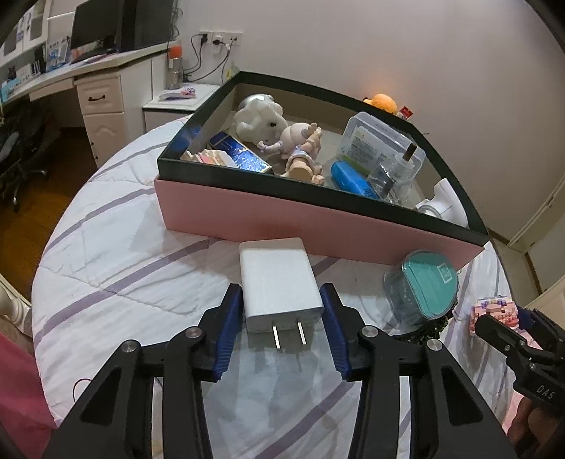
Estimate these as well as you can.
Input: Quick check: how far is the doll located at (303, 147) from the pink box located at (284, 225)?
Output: Roughly 3.1 inches.
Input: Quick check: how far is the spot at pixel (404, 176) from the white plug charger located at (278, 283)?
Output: Roughly 6.2 inches.
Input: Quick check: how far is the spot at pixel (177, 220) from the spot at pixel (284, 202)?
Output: Roughly 2.9 inches.
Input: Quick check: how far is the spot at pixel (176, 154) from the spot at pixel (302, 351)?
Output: Roughly 5.6 inches.
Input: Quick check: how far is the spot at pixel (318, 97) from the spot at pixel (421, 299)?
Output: Roughly 11.2 inches.
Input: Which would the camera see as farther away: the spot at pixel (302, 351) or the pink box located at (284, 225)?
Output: The pink box located at (284, 225).
